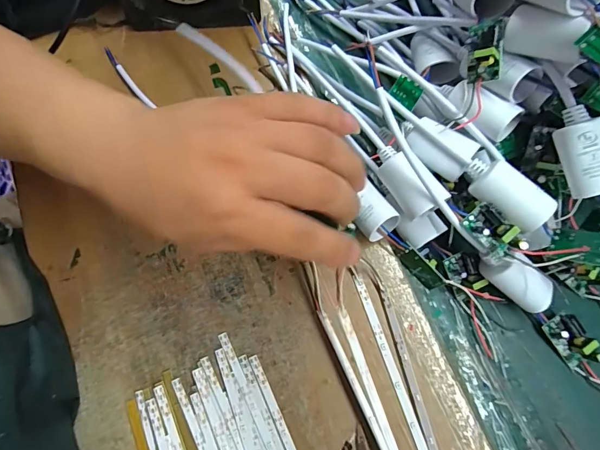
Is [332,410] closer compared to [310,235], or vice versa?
[310,235]

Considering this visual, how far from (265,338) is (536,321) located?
0.629ft

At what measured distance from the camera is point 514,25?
24.4cm

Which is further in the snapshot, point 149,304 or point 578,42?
point 149,304

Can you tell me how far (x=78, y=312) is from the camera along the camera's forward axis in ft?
0.941

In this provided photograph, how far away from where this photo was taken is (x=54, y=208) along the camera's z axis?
298mm

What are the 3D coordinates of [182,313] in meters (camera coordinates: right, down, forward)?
(-0.086, 0.064, 0.288)

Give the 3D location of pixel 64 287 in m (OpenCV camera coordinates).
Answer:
(-0.178, 0.046, 0.290)

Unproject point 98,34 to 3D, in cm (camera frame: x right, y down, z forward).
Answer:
(-18.8, -17.7, 34.7)

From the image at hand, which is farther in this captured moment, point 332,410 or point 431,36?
point 431,36

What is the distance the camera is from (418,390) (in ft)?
0.901

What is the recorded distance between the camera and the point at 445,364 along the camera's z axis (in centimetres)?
28.6

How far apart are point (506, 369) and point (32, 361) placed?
12.08 inches

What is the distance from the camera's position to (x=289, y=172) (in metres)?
0.185

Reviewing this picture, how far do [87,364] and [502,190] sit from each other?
11.81 inches

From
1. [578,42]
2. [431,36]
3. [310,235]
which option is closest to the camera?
[310,235]

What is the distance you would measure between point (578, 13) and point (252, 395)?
0.302 meters

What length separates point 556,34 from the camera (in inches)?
9.09

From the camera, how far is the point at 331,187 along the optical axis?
0.643 feet

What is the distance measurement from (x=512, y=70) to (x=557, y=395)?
0.711 ft

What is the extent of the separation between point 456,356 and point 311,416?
109 millimetres

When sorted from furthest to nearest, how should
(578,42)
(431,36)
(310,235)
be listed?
(431,36), (578,42), (310,235)

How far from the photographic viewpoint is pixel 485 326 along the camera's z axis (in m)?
0.297
